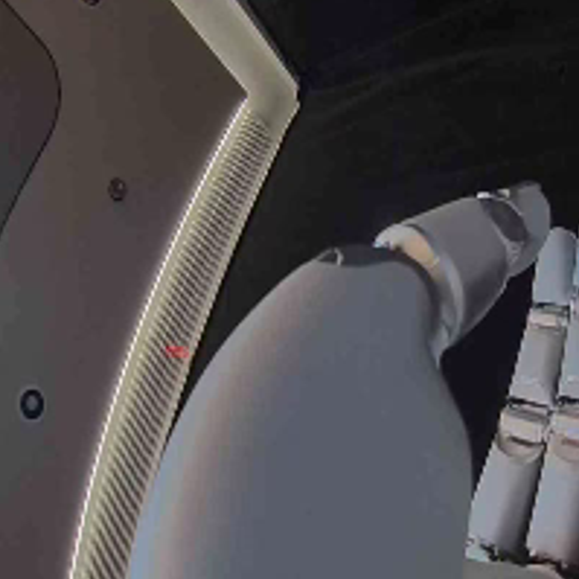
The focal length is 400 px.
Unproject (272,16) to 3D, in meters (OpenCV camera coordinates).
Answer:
(-0.159, -1.101, 1.915)

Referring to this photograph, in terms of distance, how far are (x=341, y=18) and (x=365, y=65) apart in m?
0.234

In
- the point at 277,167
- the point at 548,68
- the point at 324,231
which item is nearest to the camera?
the point at 548,68

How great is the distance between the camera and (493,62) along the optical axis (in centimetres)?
111.6

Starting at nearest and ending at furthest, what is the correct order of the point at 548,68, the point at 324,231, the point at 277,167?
the point at 548,68
the point at 324,231
the point at 277,167

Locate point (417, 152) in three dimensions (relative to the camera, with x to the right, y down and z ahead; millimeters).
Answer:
(389, -358, 1198)

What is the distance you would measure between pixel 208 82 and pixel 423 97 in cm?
99.8

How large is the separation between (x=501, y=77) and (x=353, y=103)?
69.4 centimetres

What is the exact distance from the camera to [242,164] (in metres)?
1.833

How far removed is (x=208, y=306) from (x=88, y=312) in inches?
18.96

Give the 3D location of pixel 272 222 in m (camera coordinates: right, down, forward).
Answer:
(-0.077, -0.221, 1.686)

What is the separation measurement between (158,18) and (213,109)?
0.423 m

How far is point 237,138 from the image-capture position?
6.043ft

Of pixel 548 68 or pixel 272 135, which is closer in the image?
pixel 548 68

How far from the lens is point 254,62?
1.905 meters

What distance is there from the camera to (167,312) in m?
1.637

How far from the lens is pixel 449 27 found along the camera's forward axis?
1.378 metres

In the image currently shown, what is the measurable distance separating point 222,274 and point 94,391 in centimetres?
64.1

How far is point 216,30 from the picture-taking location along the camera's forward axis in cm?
180.9

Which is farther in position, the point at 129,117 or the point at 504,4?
the point at 129,117

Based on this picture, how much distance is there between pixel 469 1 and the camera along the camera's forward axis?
4.471 ft

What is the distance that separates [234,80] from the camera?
186.1cm
